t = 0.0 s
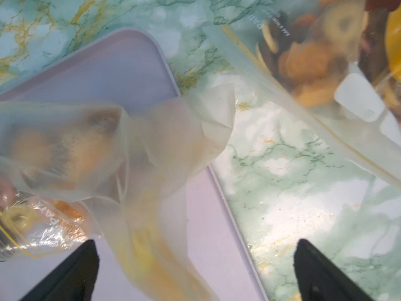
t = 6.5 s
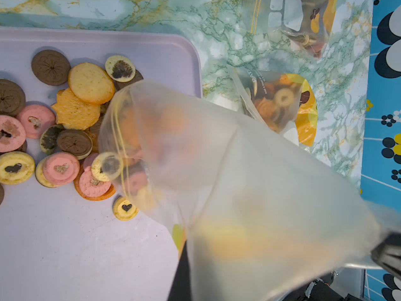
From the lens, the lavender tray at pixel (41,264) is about 227 mm away.
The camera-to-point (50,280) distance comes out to 235 mm.
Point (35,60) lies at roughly 186 mm from the camera.
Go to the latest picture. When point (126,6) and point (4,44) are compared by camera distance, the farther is point (126,6).
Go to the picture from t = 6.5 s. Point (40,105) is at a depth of 196 mm.
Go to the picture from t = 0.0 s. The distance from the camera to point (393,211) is 221 mm.
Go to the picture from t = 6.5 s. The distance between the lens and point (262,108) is 328 mm.
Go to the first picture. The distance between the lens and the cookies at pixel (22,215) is 171 mm.
